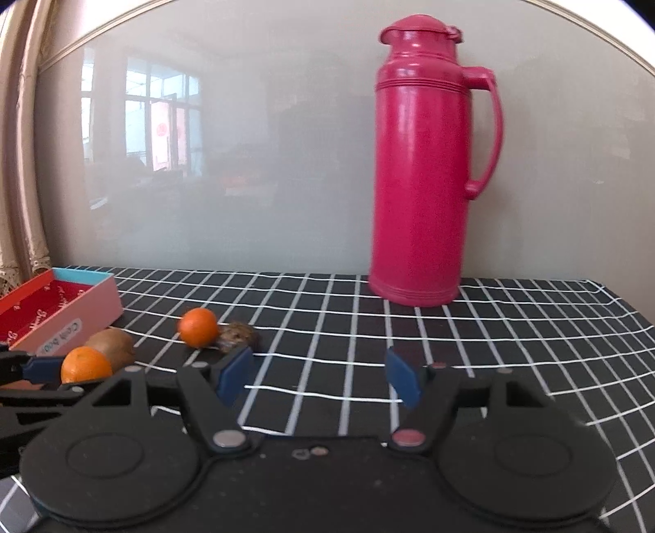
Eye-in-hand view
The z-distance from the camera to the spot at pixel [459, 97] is 291 mm.
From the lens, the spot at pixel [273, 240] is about 506 mm away.
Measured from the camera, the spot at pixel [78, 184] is 508 mm away.
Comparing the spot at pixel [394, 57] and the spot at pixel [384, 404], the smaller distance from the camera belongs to the spot at pixel [384, 404].
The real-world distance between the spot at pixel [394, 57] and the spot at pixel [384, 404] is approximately 394 mm.
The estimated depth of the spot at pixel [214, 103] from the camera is 429 mm.
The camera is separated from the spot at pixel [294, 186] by 470 mm.
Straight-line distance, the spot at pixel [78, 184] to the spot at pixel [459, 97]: 752 mm.
